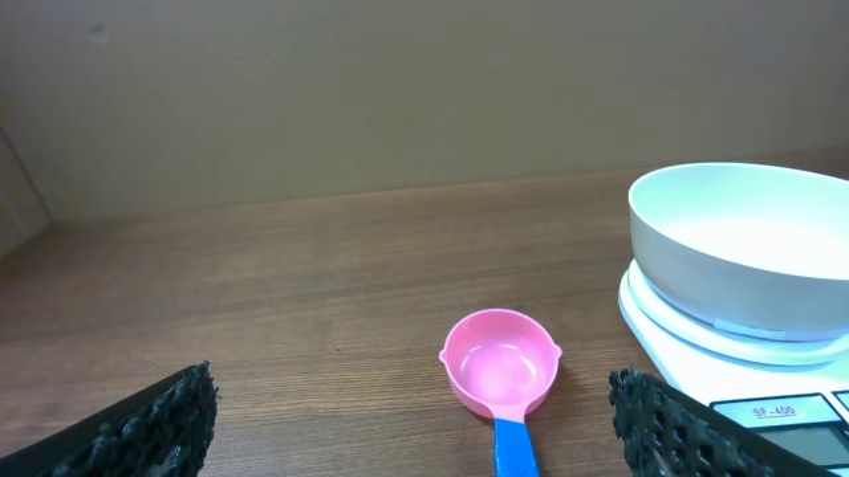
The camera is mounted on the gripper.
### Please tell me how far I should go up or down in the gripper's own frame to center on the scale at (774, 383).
The gripper's vertical error to the scale at (774, 383), expressed in its own frame, is 0.121 meters down.

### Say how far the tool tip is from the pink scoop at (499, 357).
Around 0.231 meters to the pink scoop at (499, 357).

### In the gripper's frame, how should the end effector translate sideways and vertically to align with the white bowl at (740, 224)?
Move 0.266 meters to the right and 0.074 meters down.

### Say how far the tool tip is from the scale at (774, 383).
Around 0.276 meters to the scale at (774, 383).

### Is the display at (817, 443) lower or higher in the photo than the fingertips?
In the photo, the display at (817, 443) appears lower than the fingertips.

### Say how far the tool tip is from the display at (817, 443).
Around 0.264 meters to the display at (817, 443).

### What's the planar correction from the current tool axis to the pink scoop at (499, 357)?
The alignment correction needed for the pink scoop at (499, 357) in the gripper's frame is 0.054 meters to the right and 0.143 meters down.

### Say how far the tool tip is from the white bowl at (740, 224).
Around 0.379 meters to the white bowl at (740, 224).

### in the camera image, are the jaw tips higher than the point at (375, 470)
Yes.

